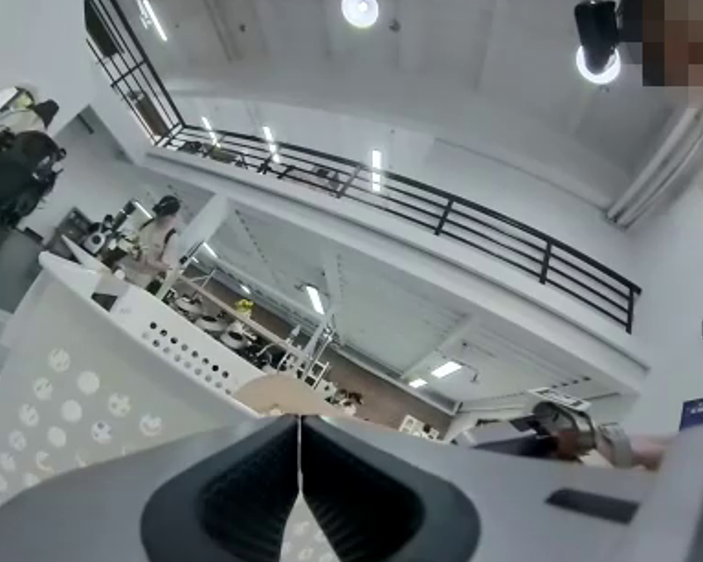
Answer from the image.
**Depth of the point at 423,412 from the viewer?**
6.11 m

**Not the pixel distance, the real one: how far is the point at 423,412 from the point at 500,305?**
4.42 m

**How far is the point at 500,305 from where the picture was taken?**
2.65 m

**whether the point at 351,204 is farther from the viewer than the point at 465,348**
no

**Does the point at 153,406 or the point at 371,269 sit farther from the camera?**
the point at 371,269

